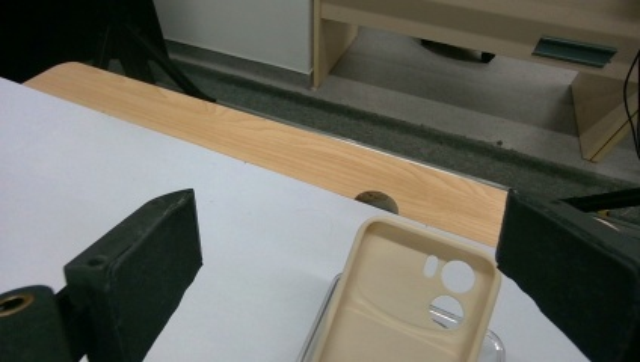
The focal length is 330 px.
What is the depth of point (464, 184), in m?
0.374
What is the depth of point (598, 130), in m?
1.244
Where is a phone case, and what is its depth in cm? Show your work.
Location: (406, 294)
Edges: (338, 285), (483, 337)
Apparent size = √((483 − 338)² + (337 − 285)²) = 154 px
Actual size ≈ 8.1 cm
Depth = focal length × actual size ÷ apparent size = 330 × 8.1 ÷ 154 = 17.4 cm
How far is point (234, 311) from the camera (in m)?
0.256
